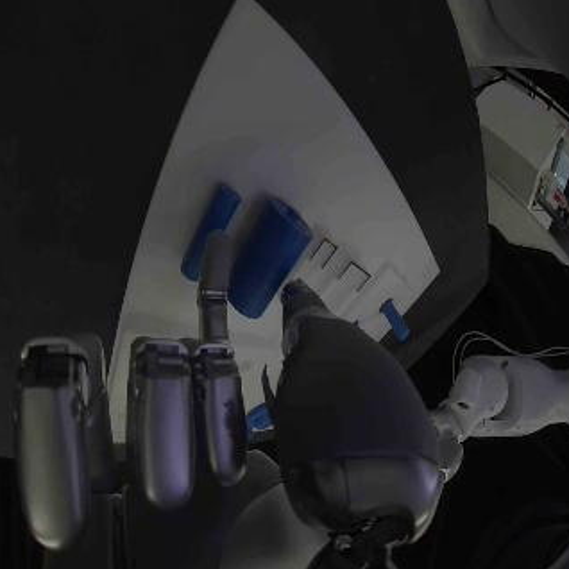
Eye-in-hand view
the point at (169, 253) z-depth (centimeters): 14
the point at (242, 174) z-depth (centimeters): 14
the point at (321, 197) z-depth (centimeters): 17
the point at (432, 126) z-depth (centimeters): 18
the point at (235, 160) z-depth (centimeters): 13
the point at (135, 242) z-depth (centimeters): 13
